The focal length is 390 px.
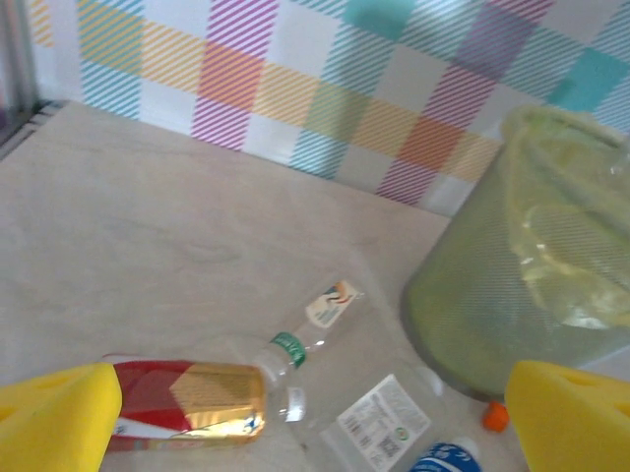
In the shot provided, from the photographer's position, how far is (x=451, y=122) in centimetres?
63.9

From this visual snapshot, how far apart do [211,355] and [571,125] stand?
0.495 meters

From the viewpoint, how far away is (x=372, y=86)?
598 millimetres

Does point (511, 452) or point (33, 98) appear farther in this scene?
point (33, 98)

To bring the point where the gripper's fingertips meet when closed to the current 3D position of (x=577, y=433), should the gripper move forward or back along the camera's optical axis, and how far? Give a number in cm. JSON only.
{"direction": "back", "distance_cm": 2.2}

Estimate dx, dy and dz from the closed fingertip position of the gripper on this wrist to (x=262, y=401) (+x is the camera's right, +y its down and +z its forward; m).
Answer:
(-0.041, 0.105, 0.236)

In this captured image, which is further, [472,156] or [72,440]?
[472,156]

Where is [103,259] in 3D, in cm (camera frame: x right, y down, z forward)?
(-23.7, 2.5, 44.3)

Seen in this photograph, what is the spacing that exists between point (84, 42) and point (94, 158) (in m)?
0.174

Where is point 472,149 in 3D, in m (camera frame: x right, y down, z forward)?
(0.287, -0.153, 0.674)

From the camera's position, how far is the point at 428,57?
0.567 m

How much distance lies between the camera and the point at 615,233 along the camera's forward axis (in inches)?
11.22

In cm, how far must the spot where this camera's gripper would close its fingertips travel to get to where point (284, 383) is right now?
30.3

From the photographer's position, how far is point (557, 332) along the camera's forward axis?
1.185 feet

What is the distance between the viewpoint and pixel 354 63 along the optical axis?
574 mm

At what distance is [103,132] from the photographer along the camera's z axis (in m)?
0.592

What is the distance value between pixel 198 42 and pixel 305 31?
0.513ft

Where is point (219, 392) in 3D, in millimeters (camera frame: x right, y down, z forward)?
(-75, 129, 319)

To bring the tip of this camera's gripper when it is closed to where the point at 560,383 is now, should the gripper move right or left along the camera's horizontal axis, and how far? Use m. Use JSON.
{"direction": "right", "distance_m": 0.049}

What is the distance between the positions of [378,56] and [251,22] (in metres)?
0.189

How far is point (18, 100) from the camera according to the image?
23.27 inches

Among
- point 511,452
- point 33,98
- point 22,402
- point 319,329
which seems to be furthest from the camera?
point 33,98

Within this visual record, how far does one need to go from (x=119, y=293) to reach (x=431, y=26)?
534 millimetres

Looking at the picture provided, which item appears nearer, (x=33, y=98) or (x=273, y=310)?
(x=273, y=310)

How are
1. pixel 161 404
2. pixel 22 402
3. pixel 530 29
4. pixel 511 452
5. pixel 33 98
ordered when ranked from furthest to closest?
pixel 33 98 > pixel 530 29 > pixel 511 452 > pixel 161 404 > pixel 22 402

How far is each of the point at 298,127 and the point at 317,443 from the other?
477 mm

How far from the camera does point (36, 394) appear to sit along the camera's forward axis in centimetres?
7.3
